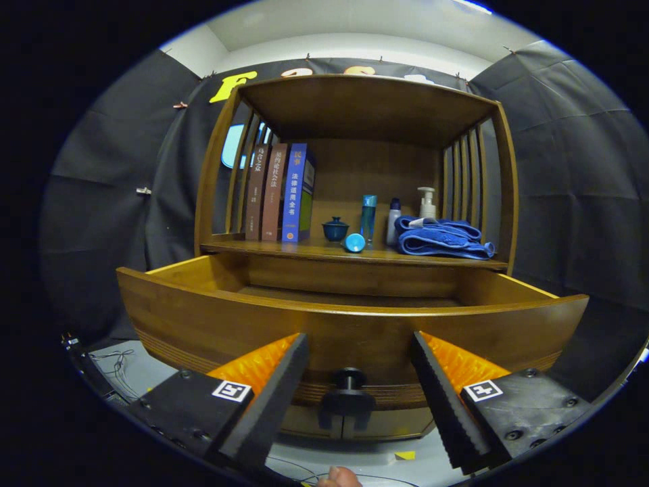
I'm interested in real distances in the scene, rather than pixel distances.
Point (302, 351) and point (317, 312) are 3.3cm apart.
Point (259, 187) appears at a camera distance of 49.0cm.
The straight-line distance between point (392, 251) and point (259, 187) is 34.0cm.
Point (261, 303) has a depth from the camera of 15.5cm.
